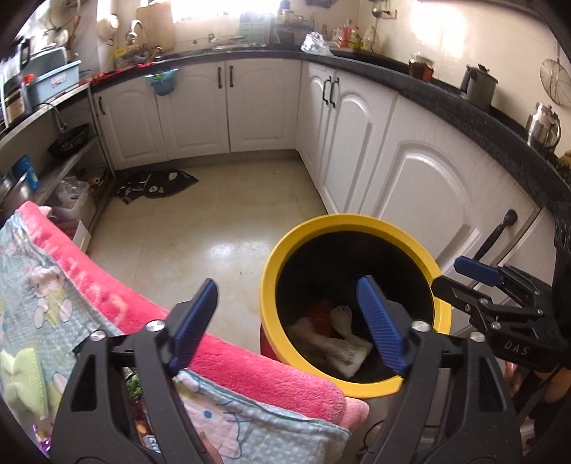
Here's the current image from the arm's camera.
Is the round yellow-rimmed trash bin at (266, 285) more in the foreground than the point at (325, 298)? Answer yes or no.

yes

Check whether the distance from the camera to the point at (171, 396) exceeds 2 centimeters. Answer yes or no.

yes

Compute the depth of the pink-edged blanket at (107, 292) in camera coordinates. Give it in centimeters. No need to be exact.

approx. 17 centimeters

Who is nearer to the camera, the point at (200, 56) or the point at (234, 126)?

the point at (200, 56)

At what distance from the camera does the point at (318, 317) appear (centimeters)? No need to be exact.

approx. 44 centimeters

